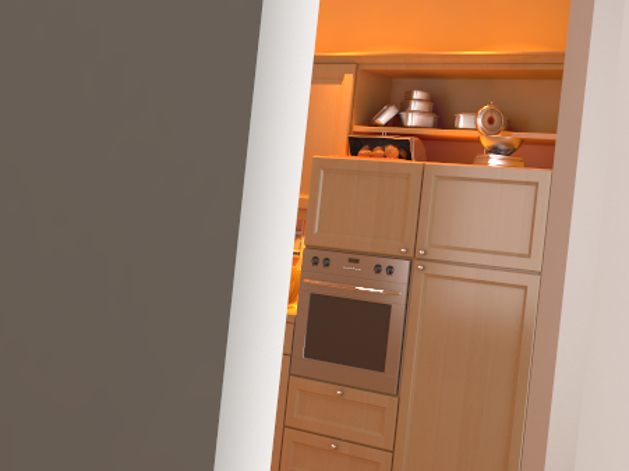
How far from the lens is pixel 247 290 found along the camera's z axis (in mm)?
1354

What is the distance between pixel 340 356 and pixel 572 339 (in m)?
1.05

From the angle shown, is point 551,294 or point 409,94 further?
point 409,94

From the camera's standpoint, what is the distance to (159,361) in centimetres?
139

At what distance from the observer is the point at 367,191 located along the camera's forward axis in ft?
18.1

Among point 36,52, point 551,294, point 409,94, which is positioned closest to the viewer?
point 36,52

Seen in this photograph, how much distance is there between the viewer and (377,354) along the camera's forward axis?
545 cm

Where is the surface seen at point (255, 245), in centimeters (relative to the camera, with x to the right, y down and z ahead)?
(-6, 1, 136)

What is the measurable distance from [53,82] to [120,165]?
0.54 feet

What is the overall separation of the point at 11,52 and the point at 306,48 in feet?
1.38

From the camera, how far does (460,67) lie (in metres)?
5.62

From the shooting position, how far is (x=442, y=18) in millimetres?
6042

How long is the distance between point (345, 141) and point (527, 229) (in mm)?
1205

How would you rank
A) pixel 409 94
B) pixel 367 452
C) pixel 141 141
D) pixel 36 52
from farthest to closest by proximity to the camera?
pixel 409 94
pixel 367 452
pixel 36 52
pixel 141 141

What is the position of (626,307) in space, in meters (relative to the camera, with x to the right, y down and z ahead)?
(0.60, 0.14, 2.43)

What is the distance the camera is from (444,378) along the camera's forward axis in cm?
525

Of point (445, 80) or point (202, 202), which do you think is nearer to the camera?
point (202, 202)

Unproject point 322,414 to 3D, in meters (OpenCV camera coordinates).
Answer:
(0.04, 0.81, 5.61)

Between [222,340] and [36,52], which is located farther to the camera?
[36,52]

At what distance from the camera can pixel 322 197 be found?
567 cm

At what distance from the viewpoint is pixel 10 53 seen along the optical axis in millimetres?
1578

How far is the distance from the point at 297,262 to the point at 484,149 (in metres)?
1.43

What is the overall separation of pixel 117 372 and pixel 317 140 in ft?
15.3
